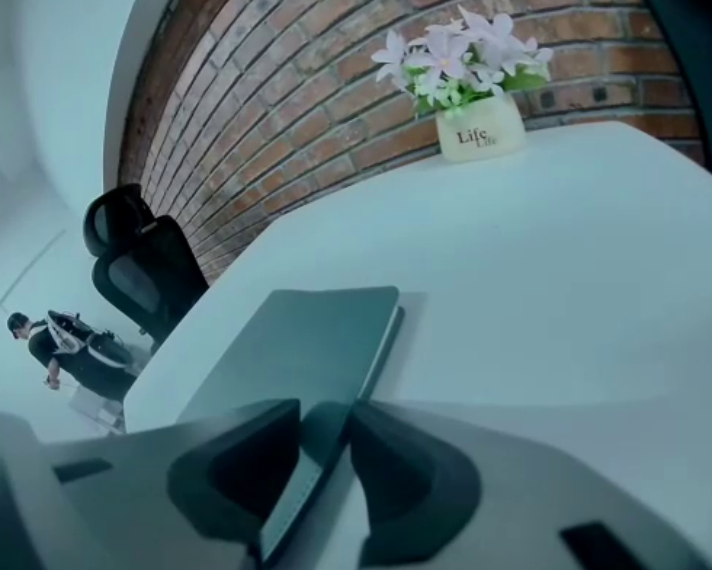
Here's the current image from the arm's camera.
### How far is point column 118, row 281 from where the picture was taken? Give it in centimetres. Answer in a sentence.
The camera sees point column 118, row 281 at a depth of 40.2 cm.

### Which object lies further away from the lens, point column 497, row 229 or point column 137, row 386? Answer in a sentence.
Measured from the camera, the farther of point column 497, row 229 and point column 137, row 386 is point column 137, row 386.

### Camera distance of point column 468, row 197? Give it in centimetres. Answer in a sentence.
Point column 468, row 197 has a depth from the camera of 22.2 cm.

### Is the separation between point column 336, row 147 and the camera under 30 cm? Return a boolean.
false

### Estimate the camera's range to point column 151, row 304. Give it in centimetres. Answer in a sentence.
In this image, the depth of point column 151, row 304 is roughly 51.3 cm.

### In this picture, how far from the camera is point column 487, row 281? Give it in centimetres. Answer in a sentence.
The scene depth at point column 487, row 281 is 13.8 cm.

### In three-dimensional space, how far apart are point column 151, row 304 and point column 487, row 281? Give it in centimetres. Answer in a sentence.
The vector from point column 151, row 304 to point column 487, row 281 has a length of 82.3 cm.

